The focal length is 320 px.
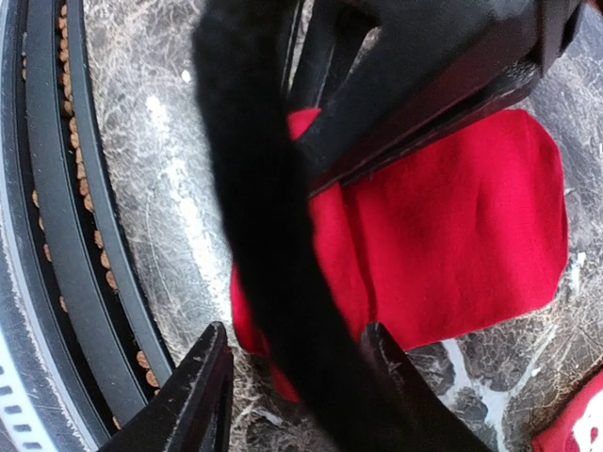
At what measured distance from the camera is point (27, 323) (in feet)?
0.344

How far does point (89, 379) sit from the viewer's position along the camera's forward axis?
108 millimetres

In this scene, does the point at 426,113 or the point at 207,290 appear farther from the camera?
the point at 207,290

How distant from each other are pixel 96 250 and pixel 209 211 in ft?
0.170

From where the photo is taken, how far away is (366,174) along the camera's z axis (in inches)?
3.28

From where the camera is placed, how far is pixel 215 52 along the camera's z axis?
0.364 feet

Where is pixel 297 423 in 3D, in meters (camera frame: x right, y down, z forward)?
(0.002, 0.073, 0.105)

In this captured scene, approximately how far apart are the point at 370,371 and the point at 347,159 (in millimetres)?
48

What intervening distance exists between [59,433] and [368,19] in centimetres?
20.7

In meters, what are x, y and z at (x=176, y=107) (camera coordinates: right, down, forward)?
(-0.043, -0.045, 0.111)

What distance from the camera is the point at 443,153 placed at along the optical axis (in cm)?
10.0

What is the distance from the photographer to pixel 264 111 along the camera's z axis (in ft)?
0.324

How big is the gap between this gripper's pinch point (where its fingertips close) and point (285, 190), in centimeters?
3.9

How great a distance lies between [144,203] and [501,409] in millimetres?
168

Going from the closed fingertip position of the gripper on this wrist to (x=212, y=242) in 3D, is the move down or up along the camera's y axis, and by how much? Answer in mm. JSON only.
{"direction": "up", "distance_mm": 25}

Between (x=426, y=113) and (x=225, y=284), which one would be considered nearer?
(x=426, y=113)

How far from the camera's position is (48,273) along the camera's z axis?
0.363 feet

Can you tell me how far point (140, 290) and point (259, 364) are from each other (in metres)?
0.051

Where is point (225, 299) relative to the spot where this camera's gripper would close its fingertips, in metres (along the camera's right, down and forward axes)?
(-0.024, -0.005, 0.027)

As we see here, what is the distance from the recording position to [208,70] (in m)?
0.111

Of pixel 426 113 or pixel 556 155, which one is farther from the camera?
pixel 556 155

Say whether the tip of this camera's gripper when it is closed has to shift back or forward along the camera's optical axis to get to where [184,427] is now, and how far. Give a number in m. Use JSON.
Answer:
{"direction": "back", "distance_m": 0.036}

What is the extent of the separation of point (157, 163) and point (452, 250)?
0.109 meters

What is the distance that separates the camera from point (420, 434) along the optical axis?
4.0 centimetres

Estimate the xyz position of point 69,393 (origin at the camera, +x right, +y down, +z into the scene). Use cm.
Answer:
(-9.8, 7.3, 10.6)
